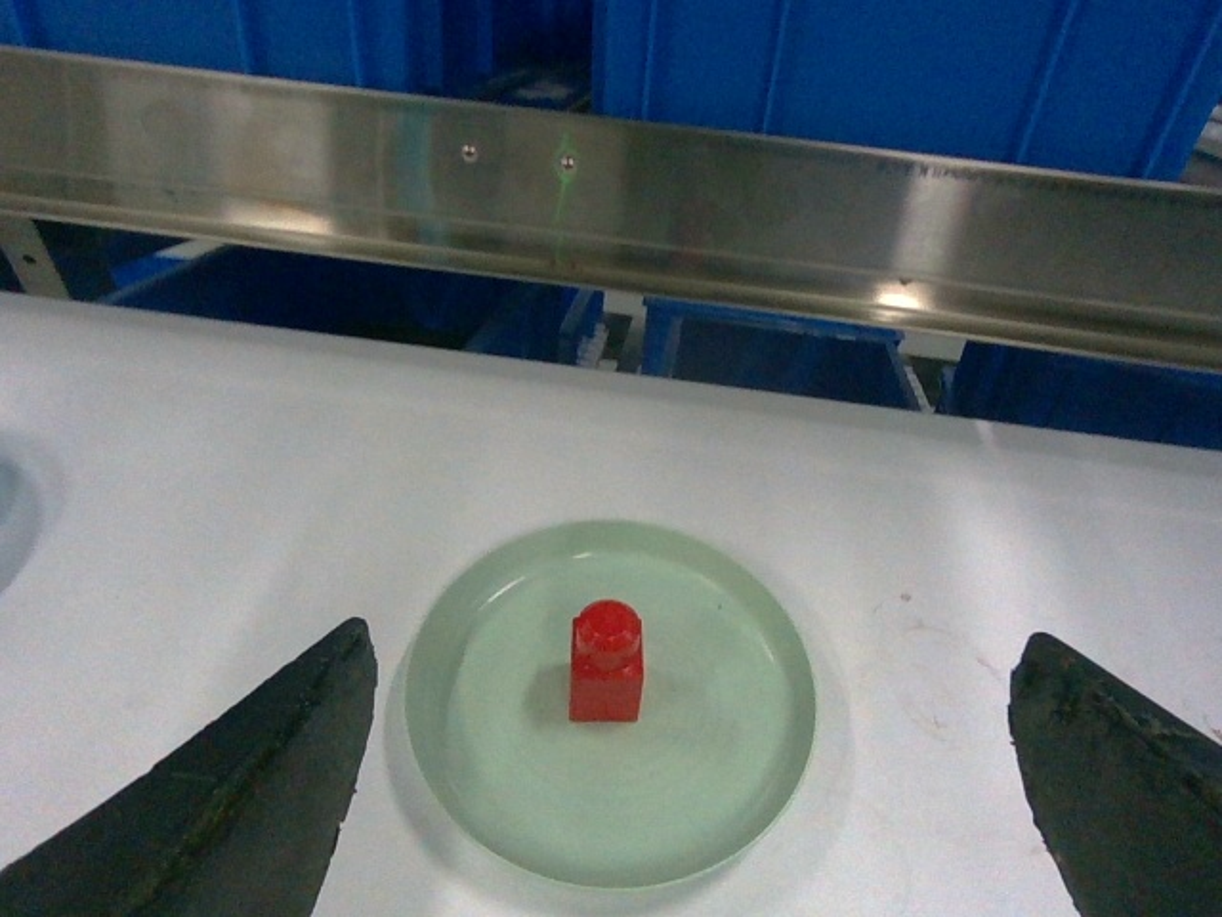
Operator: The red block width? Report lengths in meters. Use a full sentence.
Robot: For the red block, the width is 0.030 meters.
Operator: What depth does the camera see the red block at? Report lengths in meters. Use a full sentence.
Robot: From where the picture was taken, the red block is about 0.311 meters away.
